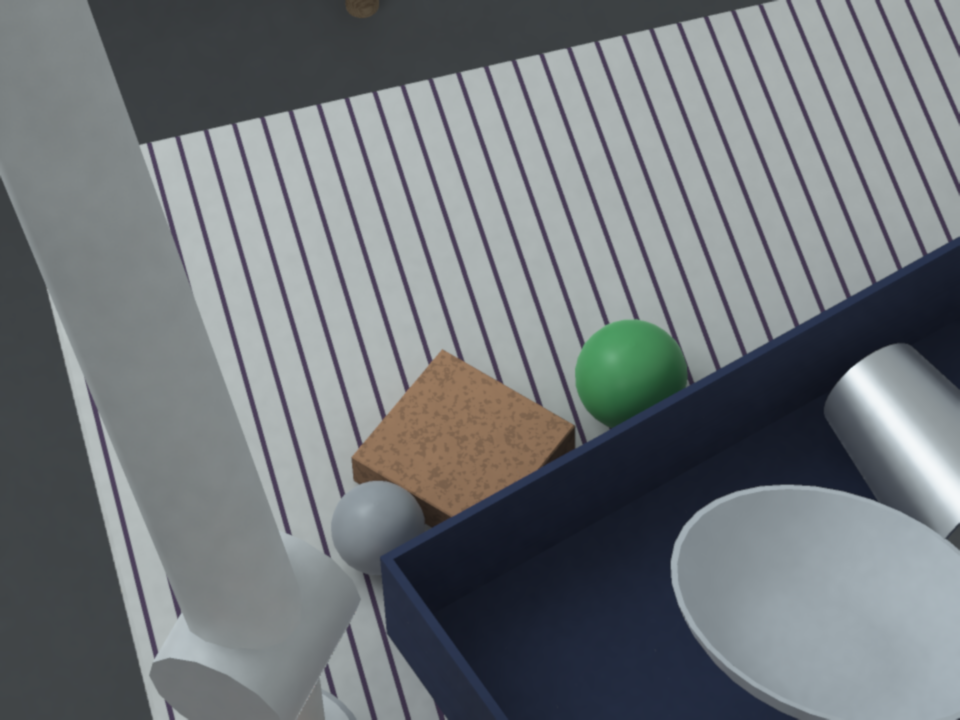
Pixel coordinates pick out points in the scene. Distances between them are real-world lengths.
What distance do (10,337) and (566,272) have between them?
98.8 centimetres

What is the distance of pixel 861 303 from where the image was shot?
5.589ft

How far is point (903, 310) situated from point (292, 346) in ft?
1.033

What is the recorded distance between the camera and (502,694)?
166.4 centimetres

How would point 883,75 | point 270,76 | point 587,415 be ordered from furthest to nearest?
point 270,76 > point 883,75 > point 587,415

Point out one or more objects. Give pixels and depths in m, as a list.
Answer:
- box [459,439]: 1.720 m
- ball [628,370]: 1.705 m

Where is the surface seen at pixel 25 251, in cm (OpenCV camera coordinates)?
(-36.3, -8.7, 274.6)

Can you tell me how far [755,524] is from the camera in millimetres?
1632

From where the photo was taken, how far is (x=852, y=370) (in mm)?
1687

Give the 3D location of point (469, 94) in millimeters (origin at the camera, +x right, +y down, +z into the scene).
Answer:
(-6, -144, 1870)

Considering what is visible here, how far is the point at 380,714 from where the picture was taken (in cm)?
166.3

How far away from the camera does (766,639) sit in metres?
1.595

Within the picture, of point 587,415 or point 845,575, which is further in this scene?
point 587,415

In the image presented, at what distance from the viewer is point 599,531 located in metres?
1.713

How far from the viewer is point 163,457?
136.1 centimetres

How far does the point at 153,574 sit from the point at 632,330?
0.268m

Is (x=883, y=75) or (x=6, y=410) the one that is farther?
(x=6, y=410)

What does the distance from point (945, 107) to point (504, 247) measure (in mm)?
255
